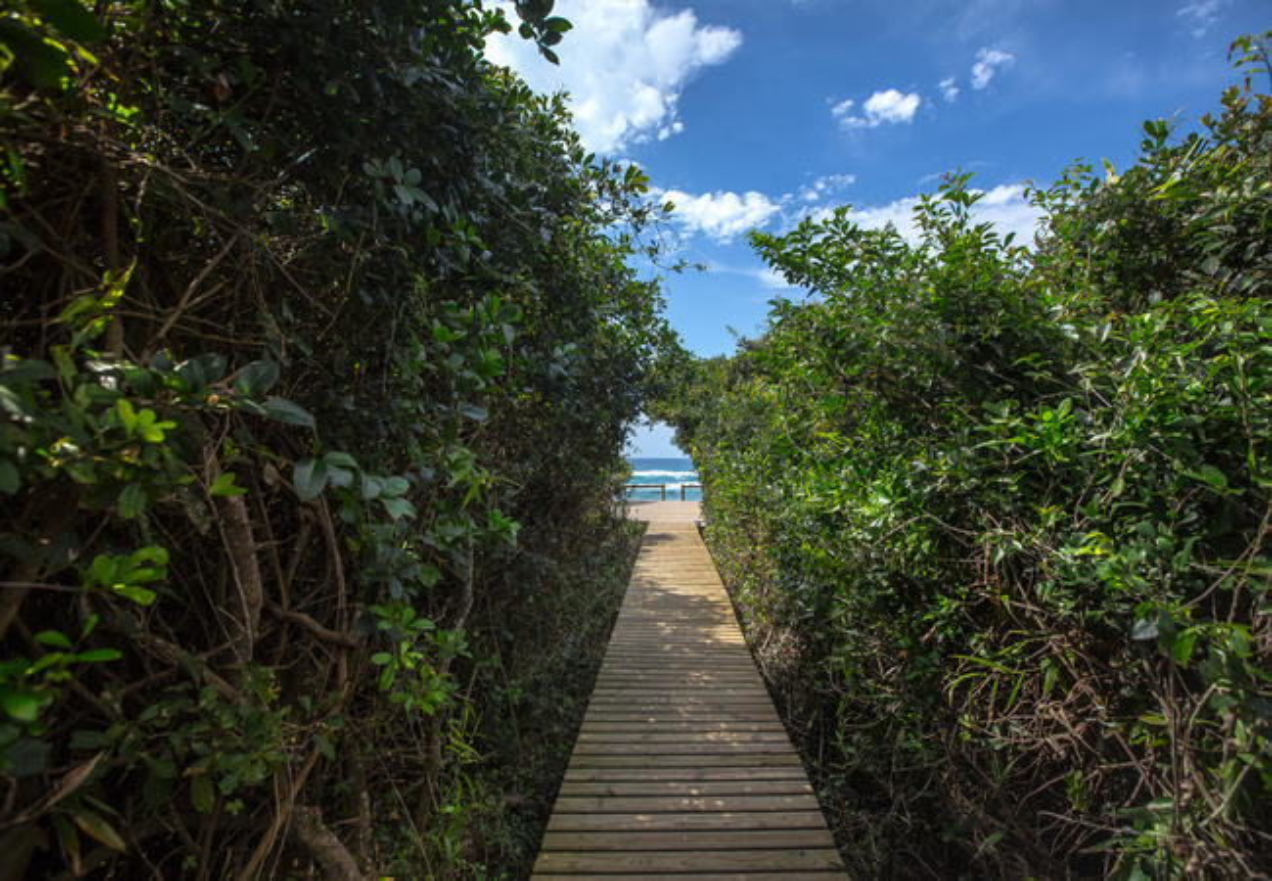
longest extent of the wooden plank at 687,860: 1.20m
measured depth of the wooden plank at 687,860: 2.33m
